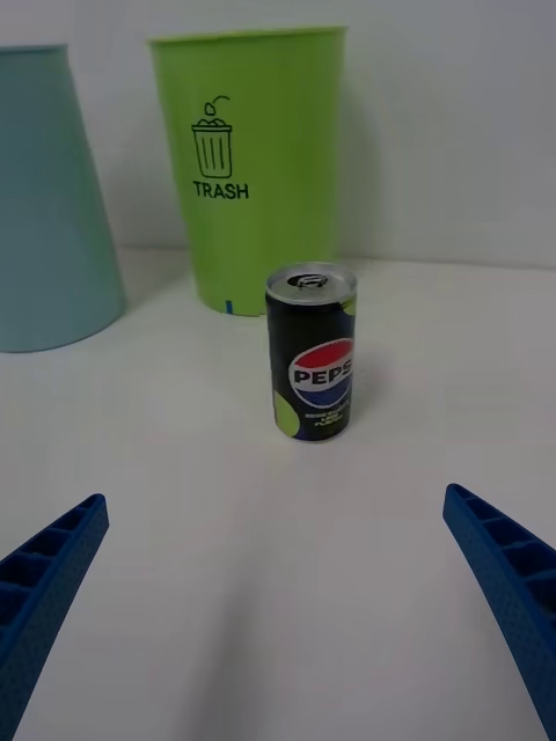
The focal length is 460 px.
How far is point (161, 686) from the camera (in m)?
0.19
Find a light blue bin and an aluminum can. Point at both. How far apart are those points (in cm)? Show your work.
Light blue bin: at (48, 204), depth ≈ 35.4 cm
Aluminum can: at (309, 353), depth ≈ 25.6 cm
Offset in the image plane ≈ 23.2 cm
Depth offset = 35.4 - 25.6 = 9.8 cm
Distance = √(offset in the image plane² + depth offset²) = √(23.2² + 9.8²) = 25.2 cm
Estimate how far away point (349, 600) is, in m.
0.21
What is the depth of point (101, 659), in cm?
19.6
